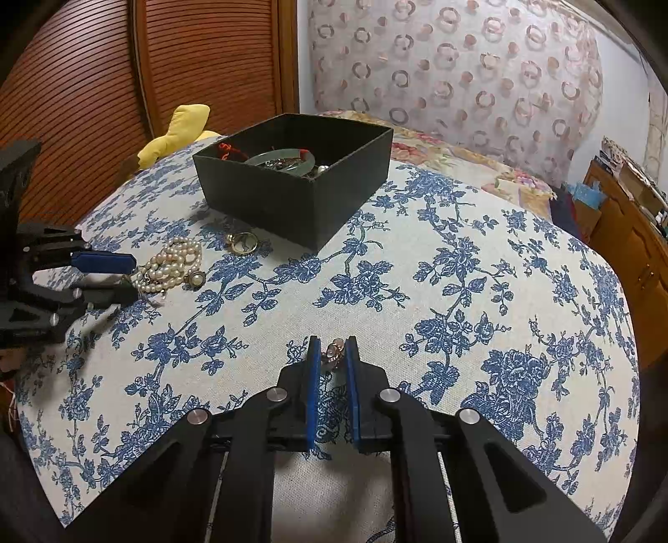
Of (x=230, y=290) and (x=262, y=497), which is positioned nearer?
(x=262, y=497)

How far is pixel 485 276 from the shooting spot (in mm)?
162

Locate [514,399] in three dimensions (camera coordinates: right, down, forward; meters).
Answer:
(0.101, 0.066, 0.106)

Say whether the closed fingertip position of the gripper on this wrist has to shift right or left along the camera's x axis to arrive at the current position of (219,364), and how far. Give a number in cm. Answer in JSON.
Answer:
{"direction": "left", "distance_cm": 6.2}

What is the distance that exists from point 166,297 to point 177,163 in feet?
0.915

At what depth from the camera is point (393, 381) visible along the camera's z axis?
0.120m

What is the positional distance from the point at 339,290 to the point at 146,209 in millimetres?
248

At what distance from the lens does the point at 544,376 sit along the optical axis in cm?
11.1

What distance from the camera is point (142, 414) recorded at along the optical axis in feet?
0.331

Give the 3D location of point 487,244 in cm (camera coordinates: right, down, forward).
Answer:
(12.8, -3.0, 18.4)

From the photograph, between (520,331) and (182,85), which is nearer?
(520,331)

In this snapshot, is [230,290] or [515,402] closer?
[515,402]

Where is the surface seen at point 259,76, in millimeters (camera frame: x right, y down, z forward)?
(-346, -972, 892)

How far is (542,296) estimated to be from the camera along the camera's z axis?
14.9cm

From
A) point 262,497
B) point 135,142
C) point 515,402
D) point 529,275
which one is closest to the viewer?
point 262,497

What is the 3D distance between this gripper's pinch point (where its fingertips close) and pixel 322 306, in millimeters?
31

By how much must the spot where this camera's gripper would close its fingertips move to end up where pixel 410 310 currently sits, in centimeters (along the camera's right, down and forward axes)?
(4.5, -2.0, 1.7)

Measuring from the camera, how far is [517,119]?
1210 mm

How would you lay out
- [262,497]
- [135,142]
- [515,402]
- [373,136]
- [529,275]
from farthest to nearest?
[135,142]
[373,136]
[529,275]
[515,402]
[262,497]

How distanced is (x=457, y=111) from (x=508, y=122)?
1.330 ft

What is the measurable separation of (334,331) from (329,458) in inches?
2.68

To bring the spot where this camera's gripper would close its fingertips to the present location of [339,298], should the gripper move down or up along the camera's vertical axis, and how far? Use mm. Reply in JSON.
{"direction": "up", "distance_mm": 27}

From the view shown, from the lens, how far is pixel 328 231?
0.584 ft

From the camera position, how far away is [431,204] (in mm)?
219

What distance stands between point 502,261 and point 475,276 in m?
0.037

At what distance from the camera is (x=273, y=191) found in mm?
154

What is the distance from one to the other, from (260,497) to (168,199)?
0.301 metres
